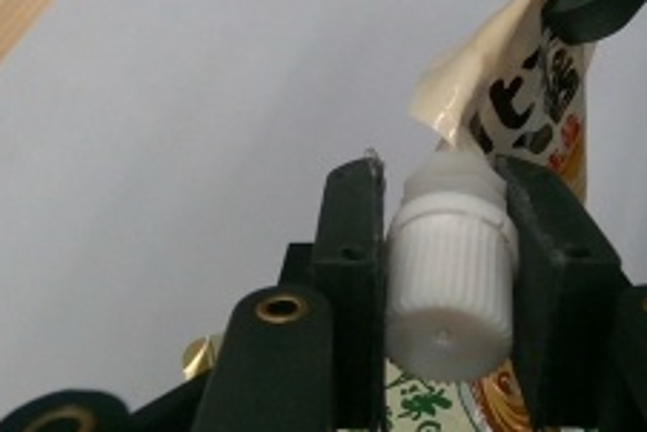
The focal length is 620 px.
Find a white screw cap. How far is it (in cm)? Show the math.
Position in the image: (450, 230)
Opposite edges: (447, 379), (458, 154)
Size in the image = √((458 − 447)² + (379 − 154)²) = 225 px
Actual size ≈ 3.5 cm
Distance from the camera = focal length × actual size / size in the image = 620 × 3.5 / 225 = 9.6 cm
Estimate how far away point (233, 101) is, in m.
0.366
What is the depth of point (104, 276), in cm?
32.0
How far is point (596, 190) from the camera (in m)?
0.311
